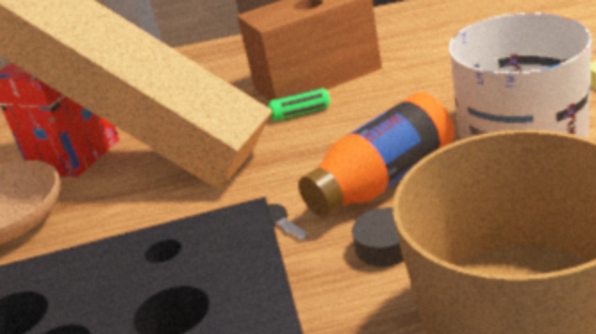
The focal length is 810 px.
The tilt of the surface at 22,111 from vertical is 0 deg.
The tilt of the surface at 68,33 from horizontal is 33 deg.
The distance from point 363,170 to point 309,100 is 0.15 metres.
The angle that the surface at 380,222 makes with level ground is 0 deg.
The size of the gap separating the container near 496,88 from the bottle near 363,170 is 0.01 metres.
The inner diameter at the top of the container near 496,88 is 0.10 metres.
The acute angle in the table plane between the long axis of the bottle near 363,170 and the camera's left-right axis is 40 deg.
